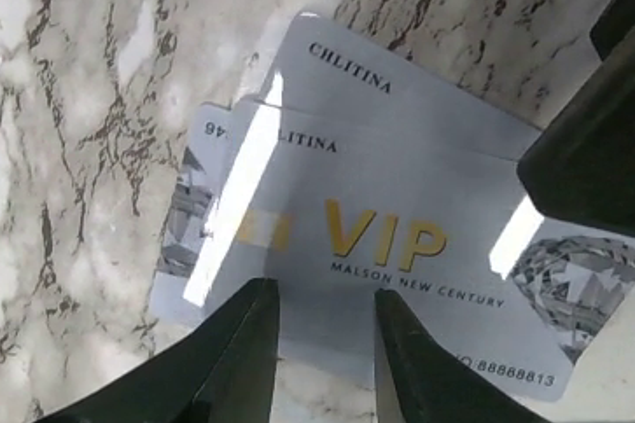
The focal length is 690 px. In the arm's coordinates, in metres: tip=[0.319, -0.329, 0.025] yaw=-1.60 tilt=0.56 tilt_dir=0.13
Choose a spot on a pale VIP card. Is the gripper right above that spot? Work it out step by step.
Pale VIP card: at (338, 210)
Where the gripper would land: (324, 290)
Gap right in the image ≈ 0.003 m
Gap up in the image ≈ 0.020 m
Image right, in the arm's axes = (cos(yaw), sin(yaw)) = (cos(-1.60), sin(-1.60)) = (-0.029, -1.000)
Image up, in the arm's axes = (-sin(yaw), cos(yaw)) = (1.000, -0.029)
Move = gap right * image right + gap up * image up = 0.003 * (-0.029, -1.000) + 0.020 * (1.000, -0.029) = (0.020, -0.004) m
New position = tip + move = (0.319, -0.329) + (0.020, -0.004) = (0.339, -0.333) m
Distance to move = sqrt(0.020^2 + (-0.004)^2) = 0.02040 m
Lined up (within 0.02 m)? 0.02040 >= 0.02, so no
